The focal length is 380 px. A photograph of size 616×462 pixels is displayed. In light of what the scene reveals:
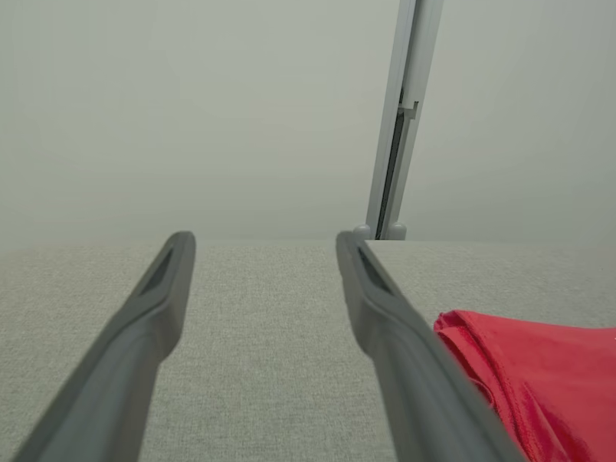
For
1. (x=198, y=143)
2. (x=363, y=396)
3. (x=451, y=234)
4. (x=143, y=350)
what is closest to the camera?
(x=143, y=350)

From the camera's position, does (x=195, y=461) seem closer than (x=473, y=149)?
Yes

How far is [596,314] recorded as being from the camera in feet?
1.219

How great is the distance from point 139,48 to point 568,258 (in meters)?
0.726

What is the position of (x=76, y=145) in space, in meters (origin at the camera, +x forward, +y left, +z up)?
(0.670, 0.442, 0.164)

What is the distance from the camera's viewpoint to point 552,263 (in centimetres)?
46.9

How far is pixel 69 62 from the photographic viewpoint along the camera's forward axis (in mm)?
606

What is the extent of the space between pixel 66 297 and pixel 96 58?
1.571 ft

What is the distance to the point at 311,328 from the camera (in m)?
0.322

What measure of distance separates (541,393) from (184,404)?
22.3cm

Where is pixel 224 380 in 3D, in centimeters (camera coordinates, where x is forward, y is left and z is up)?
(26.7, 6.0, -10.7)

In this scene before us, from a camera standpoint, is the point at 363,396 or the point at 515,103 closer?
the point at 363,396

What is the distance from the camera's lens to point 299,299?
0.361 metres

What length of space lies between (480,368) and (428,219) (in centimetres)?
67.7

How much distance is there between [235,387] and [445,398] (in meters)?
0.227

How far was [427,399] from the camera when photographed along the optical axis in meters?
0.064

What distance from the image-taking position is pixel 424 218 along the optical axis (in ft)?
2.917

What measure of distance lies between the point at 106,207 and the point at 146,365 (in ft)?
2.533

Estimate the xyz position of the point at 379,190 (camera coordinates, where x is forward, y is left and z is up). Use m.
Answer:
(0.828, -0.153, 0.089)

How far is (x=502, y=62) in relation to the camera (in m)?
0.746

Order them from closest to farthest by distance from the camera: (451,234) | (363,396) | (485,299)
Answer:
(363,396)
(485,299)
(451,234)

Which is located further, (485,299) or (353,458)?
(485,299)

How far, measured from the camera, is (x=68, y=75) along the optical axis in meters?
0.616
